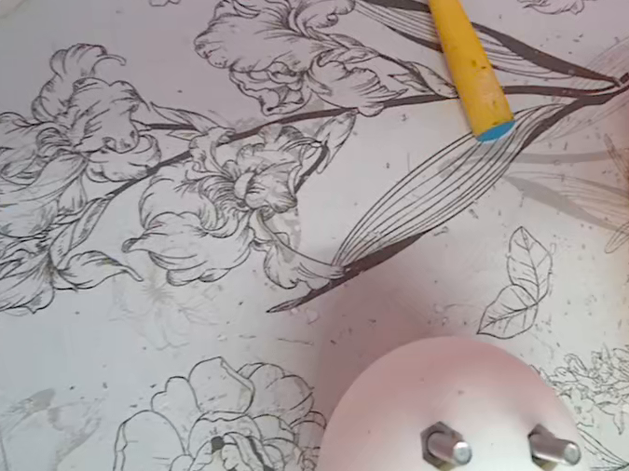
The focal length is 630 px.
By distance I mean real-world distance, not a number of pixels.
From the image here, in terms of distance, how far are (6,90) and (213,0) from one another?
0.120 m

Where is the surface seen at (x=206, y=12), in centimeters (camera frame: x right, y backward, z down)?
(-6.2, -37.3, -12.4)

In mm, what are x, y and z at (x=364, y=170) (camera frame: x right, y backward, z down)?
(30, -363, -36)

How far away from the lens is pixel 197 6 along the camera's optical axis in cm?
37.2

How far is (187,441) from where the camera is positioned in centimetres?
32.9

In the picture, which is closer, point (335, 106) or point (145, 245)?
point (145, 245)

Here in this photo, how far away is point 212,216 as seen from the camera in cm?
35.1

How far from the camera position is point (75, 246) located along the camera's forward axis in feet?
1.122

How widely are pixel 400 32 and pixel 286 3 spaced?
0.071 m

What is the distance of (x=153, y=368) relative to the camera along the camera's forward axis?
0.334 m

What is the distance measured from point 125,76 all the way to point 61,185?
0.066 m

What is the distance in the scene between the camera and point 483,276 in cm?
35.8

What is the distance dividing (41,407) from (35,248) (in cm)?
7.3

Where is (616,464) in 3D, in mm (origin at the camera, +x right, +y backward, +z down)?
(171, -344, 121)

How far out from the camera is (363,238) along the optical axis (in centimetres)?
35.6

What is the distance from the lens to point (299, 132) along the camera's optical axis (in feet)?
1.194

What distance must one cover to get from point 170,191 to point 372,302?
0.405 ft

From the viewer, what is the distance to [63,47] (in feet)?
1.184

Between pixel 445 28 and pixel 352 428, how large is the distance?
231mm
